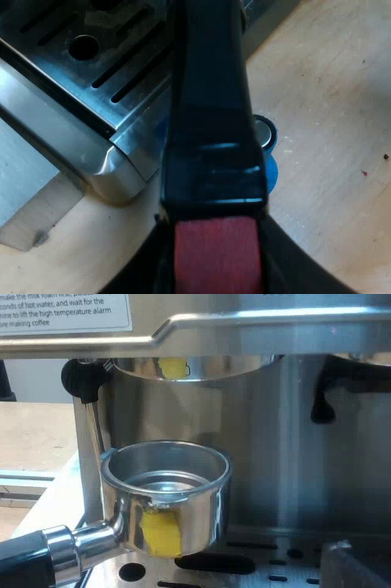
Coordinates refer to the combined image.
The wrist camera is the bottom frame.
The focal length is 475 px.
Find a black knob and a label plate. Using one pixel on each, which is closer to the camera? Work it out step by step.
Black knob: pixel (83, 377), depth ≈ 31.8 cm
Label plate: pixel (47, 311), depth ≈ 19.6 cm
Comparison: 19.6 < 31.8
Answer: label plate
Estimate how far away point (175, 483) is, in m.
0.238
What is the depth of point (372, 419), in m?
0.301
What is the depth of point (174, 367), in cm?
21.4
